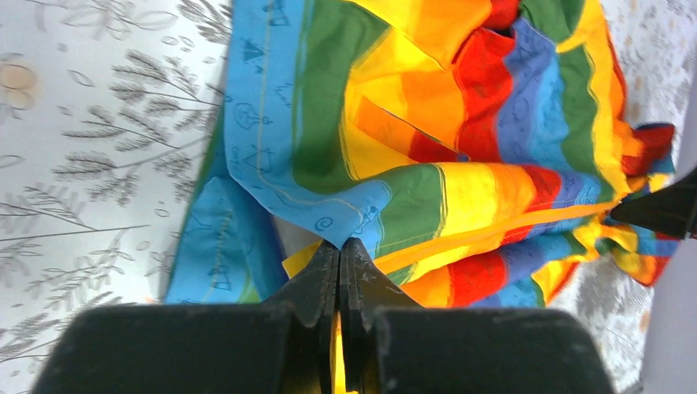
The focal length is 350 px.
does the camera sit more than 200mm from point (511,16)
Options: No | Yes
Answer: Yes
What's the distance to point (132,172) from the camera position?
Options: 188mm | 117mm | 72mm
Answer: 188mm
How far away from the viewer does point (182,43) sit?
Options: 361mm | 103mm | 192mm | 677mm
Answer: 192mm
